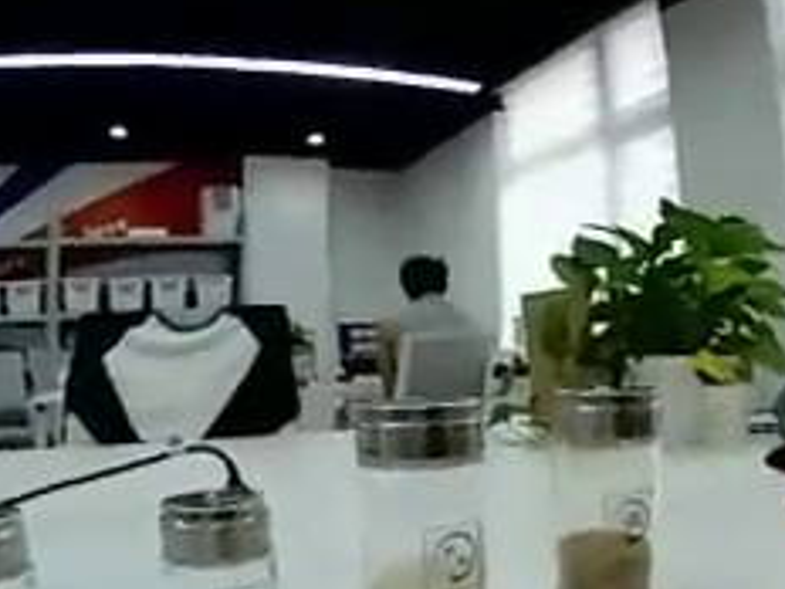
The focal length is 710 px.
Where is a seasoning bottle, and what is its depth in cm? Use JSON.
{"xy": [417, 451], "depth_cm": 28.4}
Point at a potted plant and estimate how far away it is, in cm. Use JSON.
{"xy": [675, 309], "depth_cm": 95.1}
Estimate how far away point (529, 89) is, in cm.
417.8
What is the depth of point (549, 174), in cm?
404.0
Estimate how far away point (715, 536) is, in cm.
50.2
